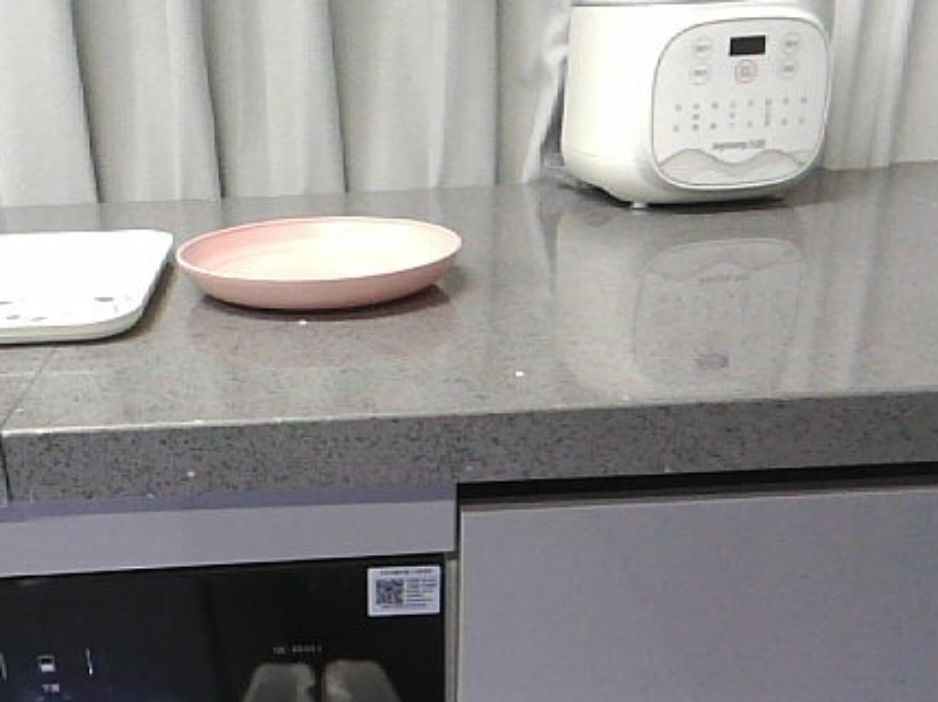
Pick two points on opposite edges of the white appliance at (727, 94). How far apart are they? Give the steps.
True size ≈ 21.9 cm
Endpoints: (567, 94), (829, 94)
Size in pixels = 829 - 567 = 262 px
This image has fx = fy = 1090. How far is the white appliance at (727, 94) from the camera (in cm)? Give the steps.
Distance from the camera = focal length × true size / size in pixels = 1090 × 21.9 / 262 = 91.1 cm
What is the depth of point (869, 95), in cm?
108.7
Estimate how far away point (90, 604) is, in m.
0.594
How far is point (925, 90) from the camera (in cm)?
109.6
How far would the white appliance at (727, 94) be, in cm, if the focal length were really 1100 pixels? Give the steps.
Distance from the camera = focal length × true size / size in pixels = 1100 × 21.9 / 262 = 91.9 cm
